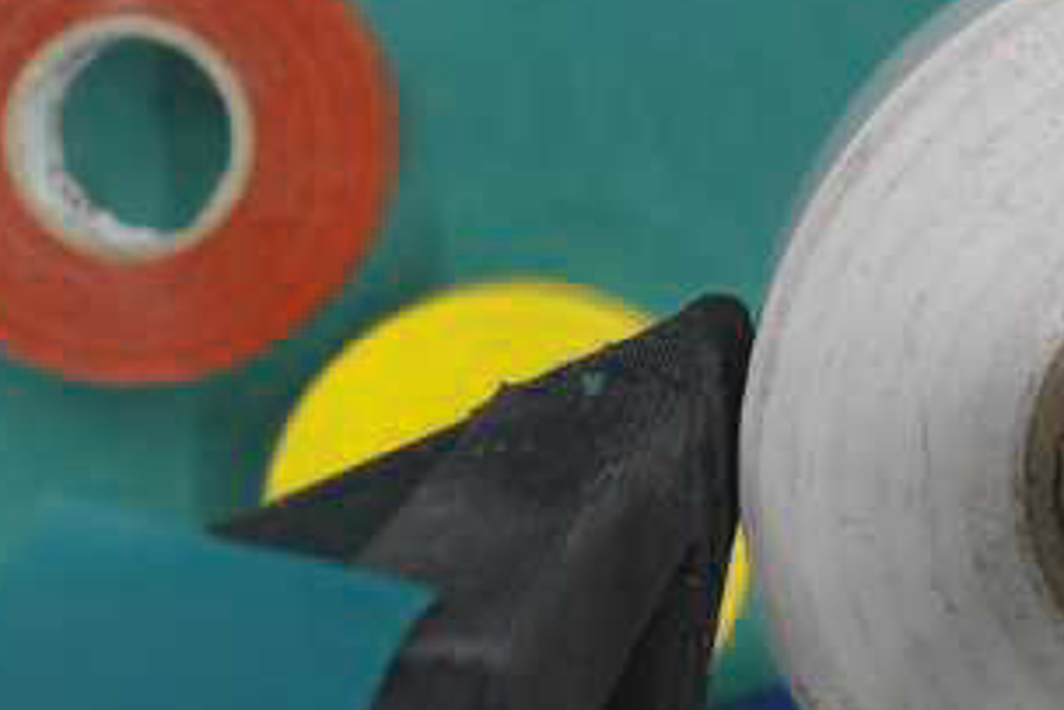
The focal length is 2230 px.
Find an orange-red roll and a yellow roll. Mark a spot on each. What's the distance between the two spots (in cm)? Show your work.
Orange-red roll: pixel (134, 131), depth ≈ 35.8 cm
Yellow roll: pixel (449, 368), depth ≈ 34.7 cm
Gap across the image ≈ 6.5 cm
Depth gap = 35.8 − 34.7 = 1.1 cm
Straight-line distance = √(gap across the image² + depth gap²) = √(6.5² + 1.1²) = 6.6 cm
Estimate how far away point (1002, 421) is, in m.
0.15
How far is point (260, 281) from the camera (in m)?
0.34
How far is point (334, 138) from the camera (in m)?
0.34
